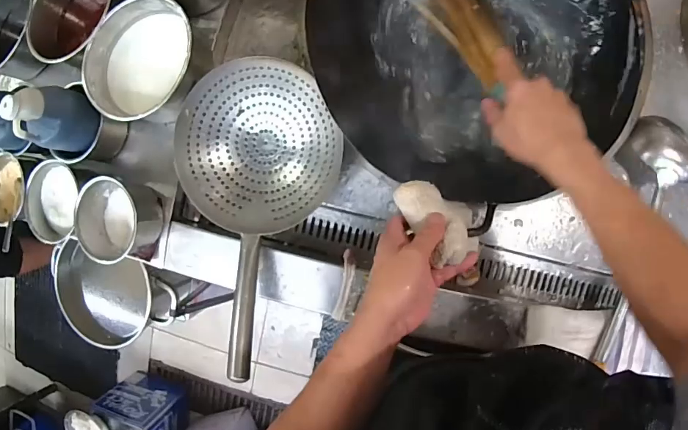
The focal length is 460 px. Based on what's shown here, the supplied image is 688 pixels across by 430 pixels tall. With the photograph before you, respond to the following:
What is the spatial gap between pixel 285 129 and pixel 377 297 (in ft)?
1.08

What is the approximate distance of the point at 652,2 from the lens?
0.63 meters

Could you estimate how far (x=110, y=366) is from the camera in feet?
4.84

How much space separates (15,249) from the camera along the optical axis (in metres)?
1.11

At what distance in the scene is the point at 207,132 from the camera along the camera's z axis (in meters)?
0.64

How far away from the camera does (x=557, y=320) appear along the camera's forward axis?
598mm

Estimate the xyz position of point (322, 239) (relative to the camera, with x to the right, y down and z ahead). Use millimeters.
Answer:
(-34, 38, 704)

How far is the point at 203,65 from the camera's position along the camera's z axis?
1.998 ft

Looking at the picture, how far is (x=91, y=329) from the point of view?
33.33 inches

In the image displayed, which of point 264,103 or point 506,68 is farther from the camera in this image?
point 264,103

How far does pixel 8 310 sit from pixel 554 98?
206.8 cm

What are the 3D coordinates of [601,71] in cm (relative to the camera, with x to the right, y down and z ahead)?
(33.7, -19.3, 51.0)

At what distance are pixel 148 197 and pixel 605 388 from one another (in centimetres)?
63.5

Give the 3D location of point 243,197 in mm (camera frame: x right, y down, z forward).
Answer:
(-148, -26, 657)

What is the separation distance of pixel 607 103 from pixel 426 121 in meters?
0.24

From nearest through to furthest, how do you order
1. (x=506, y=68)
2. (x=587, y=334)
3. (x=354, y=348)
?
(x=354, y=348) < (x=506, y=68) < (x=587, y=334)

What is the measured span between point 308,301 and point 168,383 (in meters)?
1.09

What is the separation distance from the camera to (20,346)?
1.54 metres

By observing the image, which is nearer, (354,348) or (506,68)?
(354,348)

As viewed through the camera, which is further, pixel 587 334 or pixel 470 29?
pixel 587 334

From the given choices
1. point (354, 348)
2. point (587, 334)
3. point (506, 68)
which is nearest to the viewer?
point (354, 348)

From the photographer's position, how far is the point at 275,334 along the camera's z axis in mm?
1424

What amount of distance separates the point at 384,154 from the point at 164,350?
50.95 inches
